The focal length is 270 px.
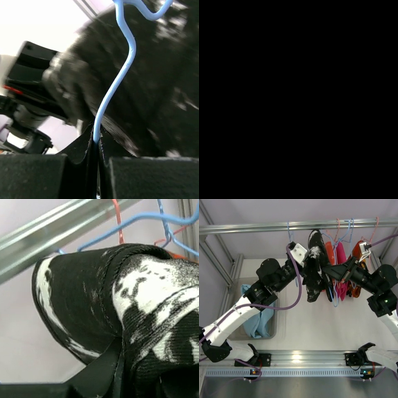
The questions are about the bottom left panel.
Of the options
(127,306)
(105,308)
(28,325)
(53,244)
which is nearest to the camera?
(127,306)

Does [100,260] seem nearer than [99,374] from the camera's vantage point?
No

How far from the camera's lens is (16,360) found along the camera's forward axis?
68.1 cm

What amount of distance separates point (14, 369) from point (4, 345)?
0.08 m

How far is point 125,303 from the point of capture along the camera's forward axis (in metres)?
0.10

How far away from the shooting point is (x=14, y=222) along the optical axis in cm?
55.5

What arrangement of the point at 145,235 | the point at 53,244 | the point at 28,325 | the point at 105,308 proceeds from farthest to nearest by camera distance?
the point at 145,235
the point at 28,325
the point at 53,244
the point at 105,308

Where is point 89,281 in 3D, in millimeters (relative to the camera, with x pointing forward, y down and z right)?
(133, -8, -4)

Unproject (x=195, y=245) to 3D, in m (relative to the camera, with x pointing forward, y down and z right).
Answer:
(0.885, -0.181, 0.323)

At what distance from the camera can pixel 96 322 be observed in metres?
0.13

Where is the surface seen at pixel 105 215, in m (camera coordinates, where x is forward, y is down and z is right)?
(0.303, -0.092, 0.007)

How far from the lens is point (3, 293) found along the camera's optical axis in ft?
1.97

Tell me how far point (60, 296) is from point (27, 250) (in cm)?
12.3

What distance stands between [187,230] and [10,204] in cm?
55.7

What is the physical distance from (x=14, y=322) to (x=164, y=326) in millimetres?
602

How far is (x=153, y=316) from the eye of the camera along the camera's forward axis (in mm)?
87

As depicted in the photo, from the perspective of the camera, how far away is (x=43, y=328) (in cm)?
69.2

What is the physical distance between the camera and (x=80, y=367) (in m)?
0.82

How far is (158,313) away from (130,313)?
0.043ft

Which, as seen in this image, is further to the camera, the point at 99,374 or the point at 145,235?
the point at 145,235

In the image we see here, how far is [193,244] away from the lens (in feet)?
2.90

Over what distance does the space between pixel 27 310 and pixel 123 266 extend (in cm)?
56.4

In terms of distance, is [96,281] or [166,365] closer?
[166,365]
